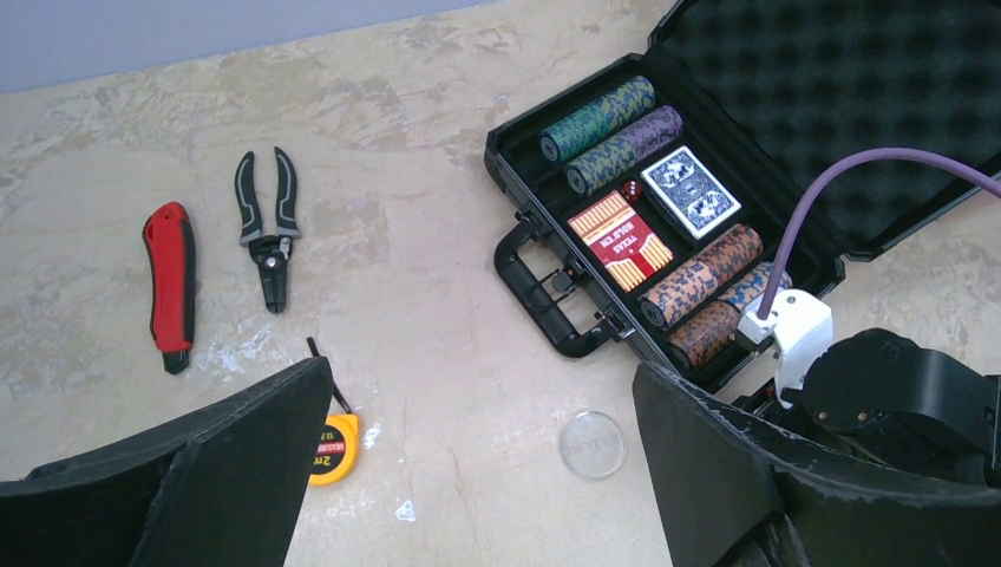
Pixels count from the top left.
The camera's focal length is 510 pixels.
Along its longest axis, how long is the red-handled knife (centimetres)? Answer in JSON. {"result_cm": 15.8}
What's the depth to the red-handled knife (centimetres)? Answer in JSON. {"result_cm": 46.8}
